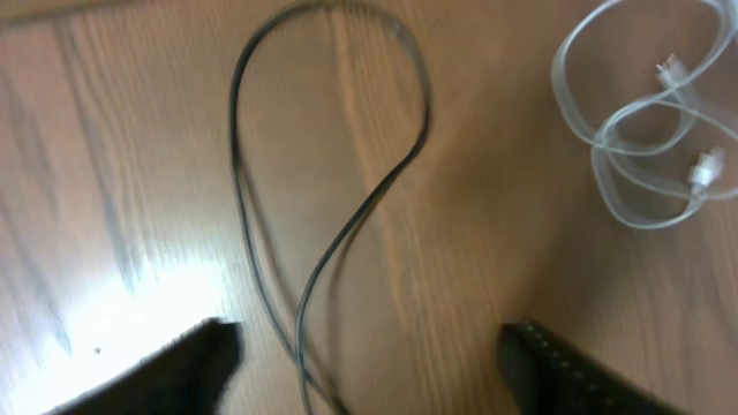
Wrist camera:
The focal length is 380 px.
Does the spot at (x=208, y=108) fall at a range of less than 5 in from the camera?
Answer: no
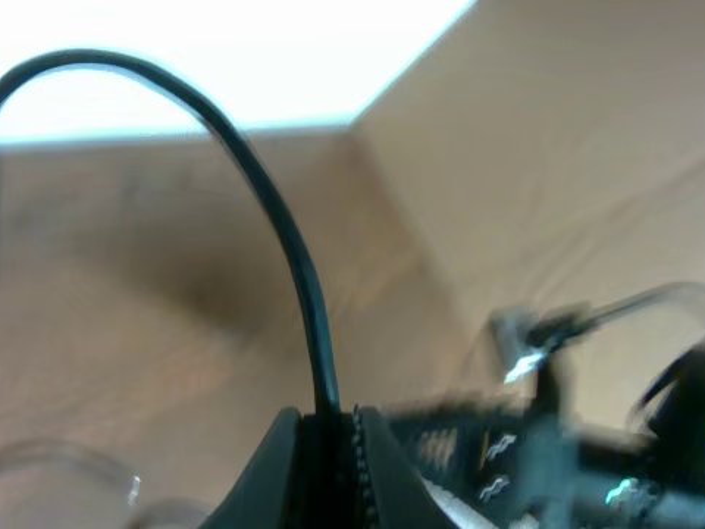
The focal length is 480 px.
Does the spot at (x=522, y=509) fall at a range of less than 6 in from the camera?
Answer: no
